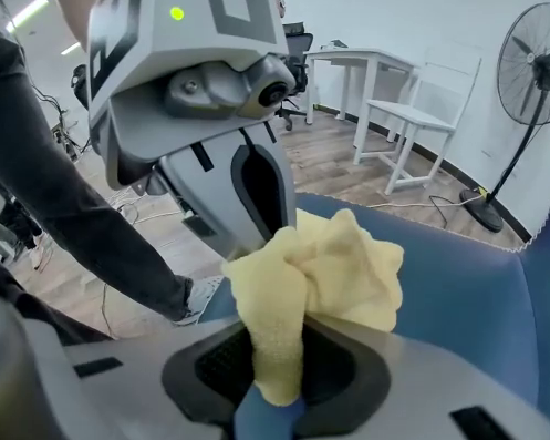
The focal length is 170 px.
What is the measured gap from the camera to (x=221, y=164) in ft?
0.226

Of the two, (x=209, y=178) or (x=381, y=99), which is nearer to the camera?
(x=209, y=178)

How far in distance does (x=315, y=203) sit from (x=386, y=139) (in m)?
1.808

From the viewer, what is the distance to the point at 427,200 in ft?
2.569

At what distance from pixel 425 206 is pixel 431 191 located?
21.8cm

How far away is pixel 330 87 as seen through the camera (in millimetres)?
1778

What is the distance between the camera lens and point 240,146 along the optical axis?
3.05 inches

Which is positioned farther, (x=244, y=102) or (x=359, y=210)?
(x=359, y=210)

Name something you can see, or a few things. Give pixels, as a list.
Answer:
- seat (481,269)
- cloth (315,269)

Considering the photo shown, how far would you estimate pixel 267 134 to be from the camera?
0.095 meters

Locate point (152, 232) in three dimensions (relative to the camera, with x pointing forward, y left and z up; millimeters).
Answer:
(756, 638, -57)

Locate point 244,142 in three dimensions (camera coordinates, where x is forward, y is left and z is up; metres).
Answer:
(0.080, 0.016, 0.039)

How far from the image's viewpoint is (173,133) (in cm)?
5.2

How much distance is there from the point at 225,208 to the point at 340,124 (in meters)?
2.048

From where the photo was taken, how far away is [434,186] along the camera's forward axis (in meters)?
0.867

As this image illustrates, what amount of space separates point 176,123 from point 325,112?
257.3cm

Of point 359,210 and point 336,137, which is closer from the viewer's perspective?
point 359,210

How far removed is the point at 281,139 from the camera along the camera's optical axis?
54.87 inches
